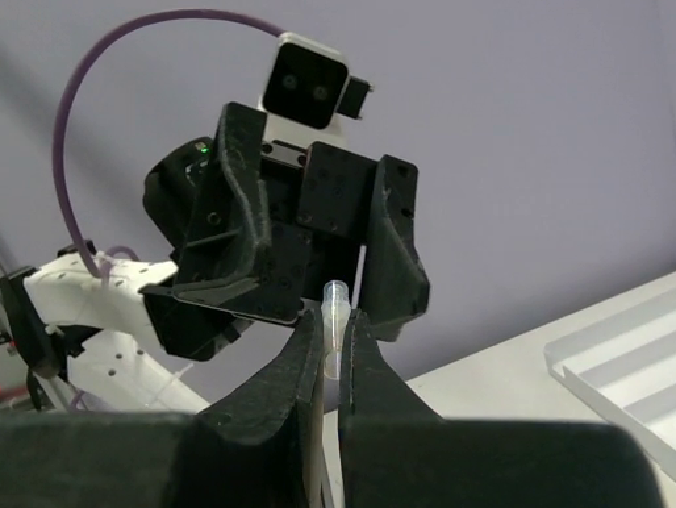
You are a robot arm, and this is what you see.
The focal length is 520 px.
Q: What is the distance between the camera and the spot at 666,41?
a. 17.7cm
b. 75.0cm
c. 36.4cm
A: b
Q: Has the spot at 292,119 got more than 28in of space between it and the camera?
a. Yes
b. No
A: b
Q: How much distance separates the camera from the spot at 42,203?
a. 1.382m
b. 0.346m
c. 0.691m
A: c
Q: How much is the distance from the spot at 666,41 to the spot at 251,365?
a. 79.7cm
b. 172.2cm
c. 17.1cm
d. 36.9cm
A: a
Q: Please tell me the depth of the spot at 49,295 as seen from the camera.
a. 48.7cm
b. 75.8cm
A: a
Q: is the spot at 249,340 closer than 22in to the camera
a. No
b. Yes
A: a
